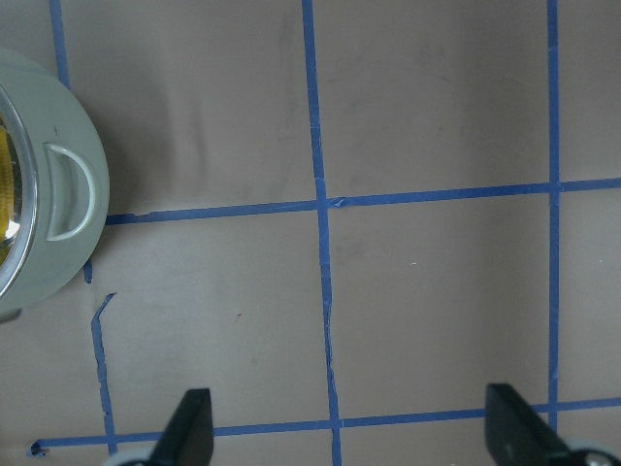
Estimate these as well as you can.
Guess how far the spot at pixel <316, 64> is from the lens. 43.5 centimetres
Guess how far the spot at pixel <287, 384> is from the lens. 47.7 centimetres
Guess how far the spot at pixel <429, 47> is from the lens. 43.4 centimetres
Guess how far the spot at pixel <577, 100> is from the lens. 44.1 centimetres
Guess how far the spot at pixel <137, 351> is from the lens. 47.2 centimetres
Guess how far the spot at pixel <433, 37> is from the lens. 43.3 centimetres
